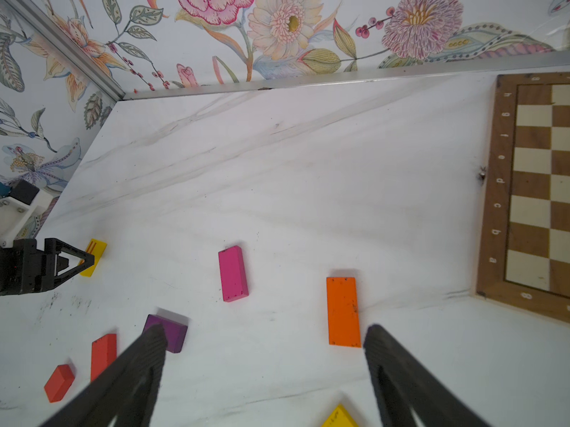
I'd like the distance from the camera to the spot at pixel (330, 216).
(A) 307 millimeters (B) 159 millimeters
A
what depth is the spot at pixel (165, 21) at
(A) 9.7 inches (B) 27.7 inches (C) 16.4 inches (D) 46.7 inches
C
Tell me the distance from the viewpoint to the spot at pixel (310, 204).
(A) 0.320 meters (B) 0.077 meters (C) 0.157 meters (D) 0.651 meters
A
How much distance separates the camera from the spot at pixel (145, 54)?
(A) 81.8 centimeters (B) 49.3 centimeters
B
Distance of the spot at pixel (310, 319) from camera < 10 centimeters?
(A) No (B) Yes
A
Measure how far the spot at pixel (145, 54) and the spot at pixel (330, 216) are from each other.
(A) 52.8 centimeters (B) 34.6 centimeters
A
